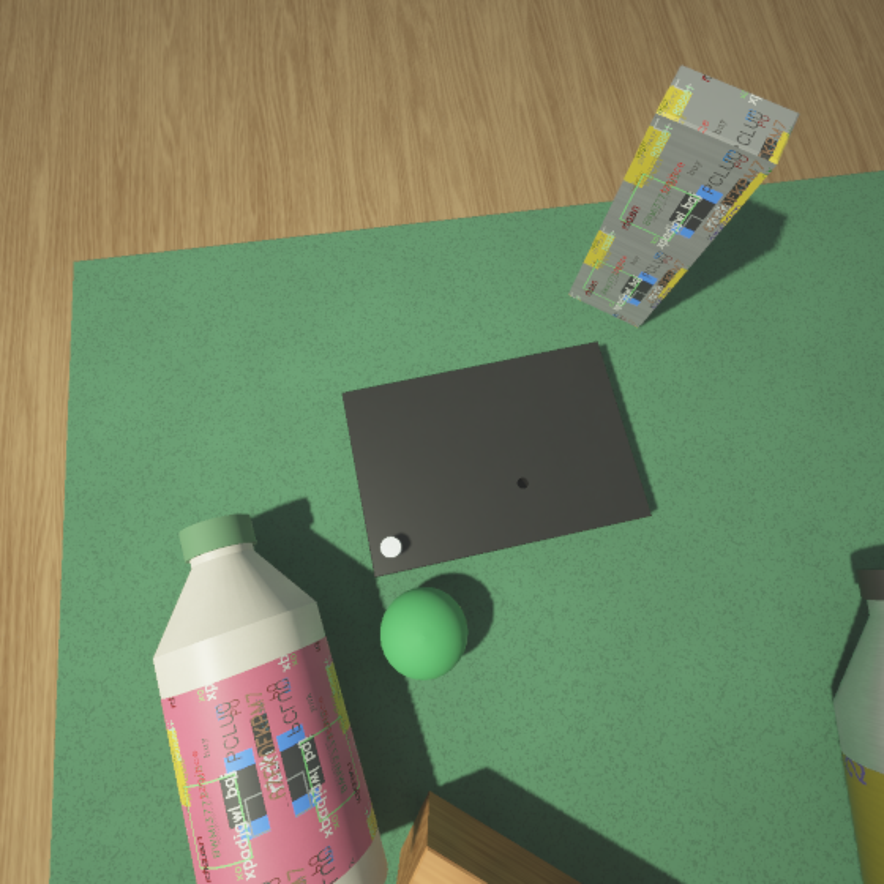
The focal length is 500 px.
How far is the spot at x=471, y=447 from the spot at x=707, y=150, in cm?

Approximately 15.2 cm.

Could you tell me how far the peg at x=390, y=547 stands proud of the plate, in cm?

Approximately 0.8 cm.

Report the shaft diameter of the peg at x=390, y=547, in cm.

Approximately 0.9 cm.

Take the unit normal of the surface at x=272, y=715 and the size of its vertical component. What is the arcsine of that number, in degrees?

Approximately 62°.

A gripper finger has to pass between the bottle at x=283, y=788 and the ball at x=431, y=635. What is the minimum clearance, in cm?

Approximately 2.2 cm.

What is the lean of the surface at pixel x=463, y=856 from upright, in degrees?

Approximately 0°.

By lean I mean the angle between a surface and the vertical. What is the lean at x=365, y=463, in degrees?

Approximately 90°.

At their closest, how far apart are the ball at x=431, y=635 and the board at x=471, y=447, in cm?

Approximately 0.9 cm.

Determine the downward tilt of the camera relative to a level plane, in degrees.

Approximately 76°.

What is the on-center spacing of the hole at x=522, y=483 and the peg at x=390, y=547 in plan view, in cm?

Approximately 7.1 cm.

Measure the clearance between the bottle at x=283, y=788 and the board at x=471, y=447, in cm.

Approximately 2.8 cm.

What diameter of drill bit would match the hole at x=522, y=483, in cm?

Approximately 0.6 cm.

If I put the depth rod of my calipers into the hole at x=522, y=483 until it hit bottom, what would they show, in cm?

Approximately 0.9 cm.

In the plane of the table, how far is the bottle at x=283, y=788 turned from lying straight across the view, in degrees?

Approximately 71°.

